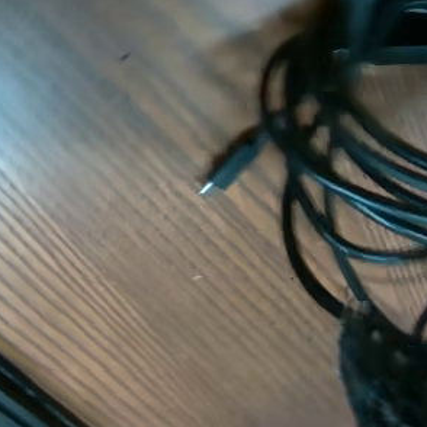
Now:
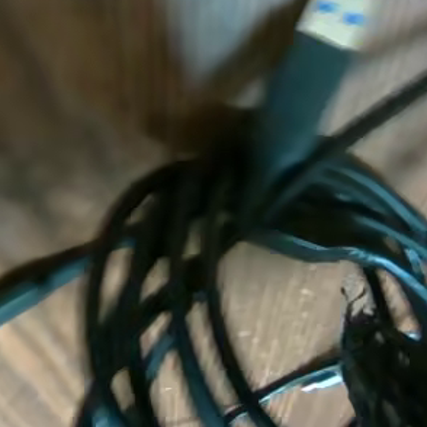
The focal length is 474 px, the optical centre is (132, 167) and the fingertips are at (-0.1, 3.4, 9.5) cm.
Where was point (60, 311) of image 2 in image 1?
[271, 169]
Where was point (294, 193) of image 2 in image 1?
[394, 17]
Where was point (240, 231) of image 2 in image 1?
[356, 57]
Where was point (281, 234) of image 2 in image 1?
[390, 48]
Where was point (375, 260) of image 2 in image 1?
out of view
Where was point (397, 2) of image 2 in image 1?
out of view
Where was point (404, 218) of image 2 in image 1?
out of view
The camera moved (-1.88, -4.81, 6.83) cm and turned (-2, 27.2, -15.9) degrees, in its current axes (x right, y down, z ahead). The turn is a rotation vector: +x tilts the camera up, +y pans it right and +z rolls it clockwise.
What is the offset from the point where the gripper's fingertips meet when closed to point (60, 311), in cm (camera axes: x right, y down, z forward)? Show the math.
In image 1: (271, 169)
Lens distortion: small
With the camera's turn undone = (271, 169) rotated by (2, -27.2, 15.9) degrees = (41, 158)
Shift in y = 158 - 311 = -153 px
Pixels from centre = 158 - 167 = -9 px
Depth = (focal length * move down - pixels from centre * move ahead) / shift = (474 * (-4.81) - (-9) * 6.83) / (-153) = (-2279.94 - (-61.47)) / (-153) = -2218.47 / (-153) = 14.5 cm
Right of the camera = (x - centre x) * depth / focal length = (60 - 132) * 14.5 / 474 = -2.2 cm
Down from the camera = (y - centre y) * depth / focal length = (311 - 167) * 14.5 / 474 = 4.4 cm
Offset = (right, down, depth) - fingertips = (-2.2, 4.4, 14.5) - (-0.1, 3.4, 9.5) = (-2.1, 1.0, 5.0) cm
Between the fingers? no
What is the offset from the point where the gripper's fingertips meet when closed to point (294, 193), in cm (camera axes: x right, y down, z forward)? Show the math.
In image 1: (394, 17)
Lens distortion: small
With the camera's turn undone = (394, 17) rotated by (2, -27.2, 15.9) degrees = (178, 60)
Shift in y = 60 - 193 = -133 px
Pixels from centre = 60 - 167 = -107 px
Depth = (focal length * move down - pixels from centre * move ahead) / shift = (474 * (-4.81) - (-107) * 6.83) / (-133) = (-2279.94 - (-730.81)) / (-133) = -1549.13 / (-133) = 11.6 cm
Right of the camera = (x - centre x) * depth / focal length = (294 - 132) * 11.6 / 474 = 4.0 cm
Down from the camera = (y - centre y) * depth / focal length = (193 - 167) * 11.6 / 474 = 0.6 cm
Offset = (right, down, depth) - fingertips = (4.0, 0.6, 11.6) - (-0.1, 3.4, 9.5) = (4.1, -2.8, 2.1) cm
Between the fingers? no
